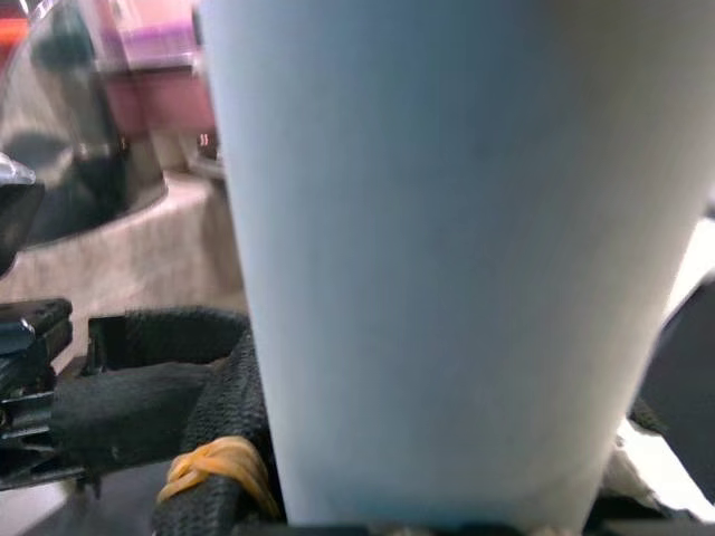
What is the depth value of point x=409, y=520? Reply in plain English.
In this image, the depth of point x=409, y=520 is roughly 60 mm.
Check if point x=114, y=237 is closer to camera than point x=156, y=154.
yes
Find which of point x=279, y=458 and point x=179, y=222 lies farther from the camera. Reply in plain English.
Checking point x=279, y=458 against point x=179, y=222, the farther from the camera turns out to be point x=179, y=222.
how far past point x=491, y=94 is point x=181, y=262, depth-wise
Reply in plain English.
From the viewpoint, point x=181, y=262 is farther than point x=491, y=94 by approximately 725 mm.
